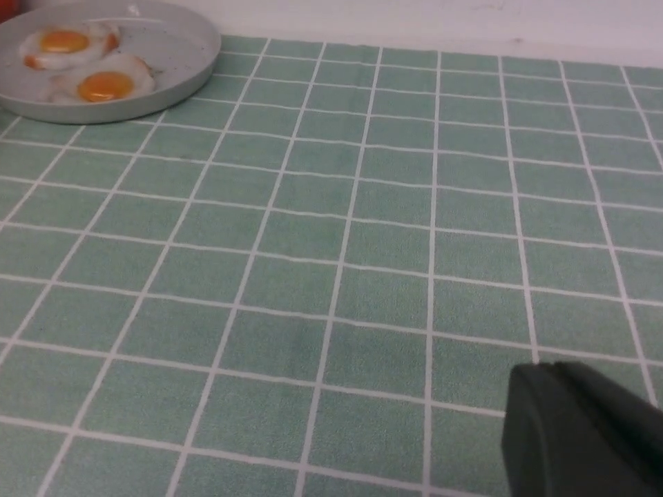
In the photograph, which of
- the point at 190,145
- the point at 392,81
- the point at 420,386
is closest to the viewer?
the point at 420,386

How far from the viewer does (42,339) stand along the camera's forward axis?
0.287m

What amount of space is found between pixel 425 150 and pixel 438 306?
0.143m

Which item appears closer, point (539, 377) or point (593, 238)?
point (539, 377)

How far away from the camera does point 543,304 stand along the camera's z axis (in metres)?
0.317

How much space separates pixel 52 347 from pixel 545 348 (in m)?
0.228

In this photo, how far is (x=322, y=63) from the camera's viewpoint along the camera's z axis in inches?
20.04

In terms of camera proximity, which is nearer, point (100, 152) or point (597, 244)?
point (597, 244)

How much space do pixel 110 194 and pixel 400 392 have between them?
0.213m

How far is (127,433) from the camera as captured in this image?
0.252 metres

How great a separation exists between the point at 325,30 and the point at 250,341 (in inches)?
13.33

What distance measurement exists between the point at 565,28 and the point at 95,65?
1.214 ft

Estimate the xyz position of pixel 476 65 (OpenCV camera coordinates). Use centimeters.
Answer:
(11.6, -14.8, 51.5)

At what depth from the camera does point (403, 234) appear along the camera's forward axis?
0.353 metres

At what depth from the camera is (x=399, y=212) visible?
1.209 feet

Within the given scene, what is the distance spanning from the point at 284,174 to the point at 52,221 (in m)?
0.139

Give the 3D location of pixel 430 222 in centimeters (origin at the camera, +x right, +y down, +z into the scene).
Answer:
(5.7, -1.5, 36.2)

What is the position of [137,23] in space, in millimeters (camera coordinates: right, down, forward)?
(-167, -193, 537)

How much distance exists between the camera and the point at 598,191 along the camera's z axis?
1.279 feet

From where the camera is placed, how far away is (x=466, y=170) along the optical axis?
0.404 m

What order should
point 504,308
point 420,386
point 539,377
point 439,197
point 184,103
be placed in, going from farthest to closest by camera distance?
point 184,103
point 439,197
point 504,308
point 420,386
point 539,377

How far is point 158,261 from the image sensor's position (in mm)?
329

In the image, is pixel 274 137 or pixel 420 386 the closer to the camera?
pixel 420 386
